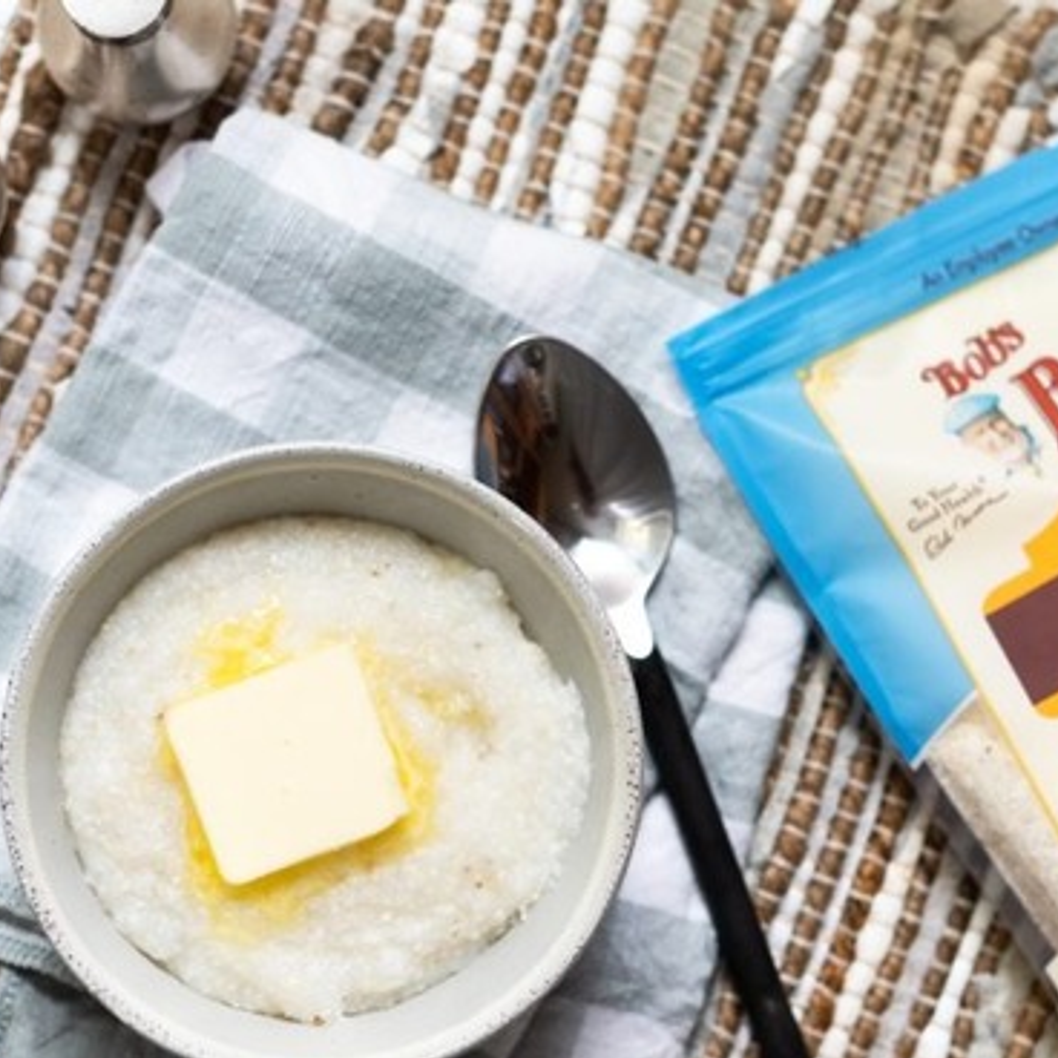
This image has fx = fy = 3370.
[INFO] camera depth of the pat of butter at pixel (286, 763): 719mm
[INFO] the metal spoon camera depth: 793mm
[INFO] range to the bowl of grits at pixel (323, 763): 724mm
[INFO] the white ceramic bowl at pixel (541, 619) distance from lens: 749mm
